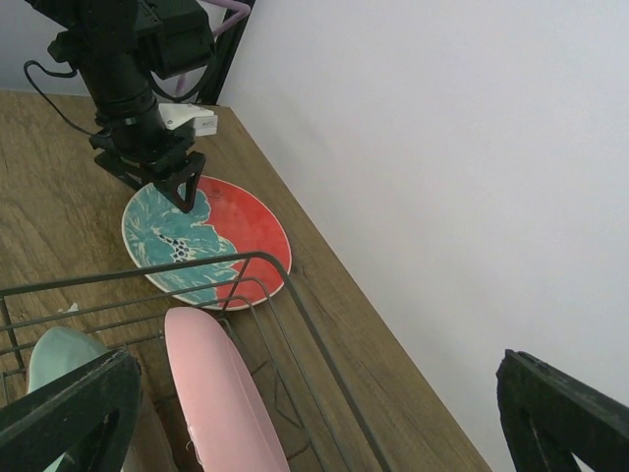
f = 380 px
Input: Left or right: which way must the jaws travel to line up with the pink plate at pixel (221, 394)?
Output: Left.
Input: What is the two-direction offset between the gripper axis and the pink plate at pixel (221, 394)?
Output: Left 5.5 centimeters / down 10.4 centimeters.
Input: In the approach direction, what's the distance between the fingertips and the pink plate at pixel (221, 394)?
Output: Approximately 8.8 centimeters.
